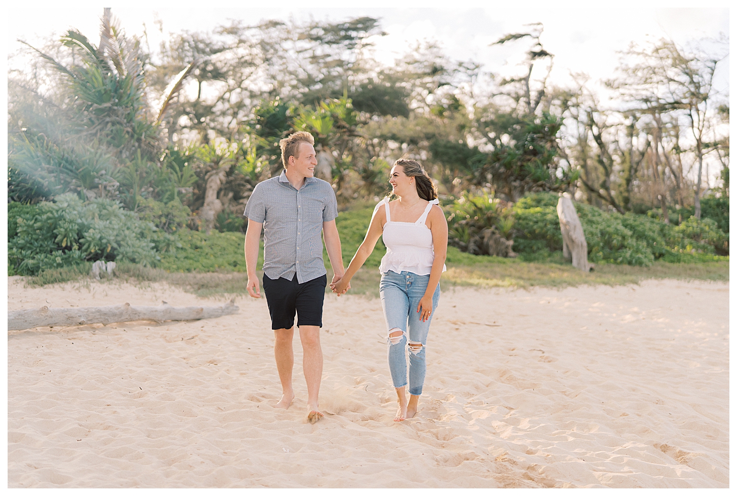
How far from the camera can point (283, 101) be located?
22.0 meters

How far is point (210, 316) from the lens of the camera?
719cm

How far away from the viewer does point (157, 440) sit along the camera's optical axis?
10.7 ft

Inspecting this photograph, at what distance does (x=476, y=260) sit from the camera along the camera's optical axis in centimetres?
1524

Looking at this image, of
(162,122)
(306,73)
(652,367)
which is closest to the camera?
(652,367)

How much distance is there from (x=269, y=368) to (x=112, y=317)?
8.09 feet

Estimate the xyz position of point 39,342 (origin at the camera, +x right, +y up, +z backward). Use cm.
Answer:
(-340, -98, -552)

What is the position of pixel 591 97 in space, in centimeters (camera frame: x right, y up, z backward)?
(1078, 730, -2583)

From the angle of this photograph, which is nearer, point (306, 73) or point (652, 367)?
point (652, 367)

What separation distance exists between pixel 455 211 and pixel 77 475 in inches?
603

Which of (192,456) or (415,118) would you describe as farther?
(415,118)

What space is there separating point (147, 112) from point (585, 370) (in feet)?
43.2

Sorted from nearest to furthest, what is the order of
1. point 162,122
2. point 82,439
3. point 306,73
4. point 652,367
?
point 82,439 → point 652,367 → point 162,122 → point 306,73

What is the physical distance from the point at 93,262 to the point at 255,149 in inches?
299

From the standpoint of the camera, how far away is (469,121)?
84.3 ft

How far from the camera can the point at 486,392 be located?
452 centimetres

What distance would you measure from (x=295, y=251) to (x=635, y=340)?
489cm

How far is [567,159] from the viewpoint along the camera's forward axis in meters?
23.5

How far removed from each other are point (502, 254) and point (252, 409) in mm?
13451

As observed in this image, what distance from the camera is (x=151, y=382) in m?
4.48

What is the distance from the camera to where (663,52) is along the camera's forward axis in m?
20.9

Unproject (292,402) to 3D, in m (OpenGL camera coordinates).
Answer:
(-0.57, -1.15, -3.97)

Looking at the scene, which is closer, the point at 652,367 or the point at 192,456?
the point at 192,456
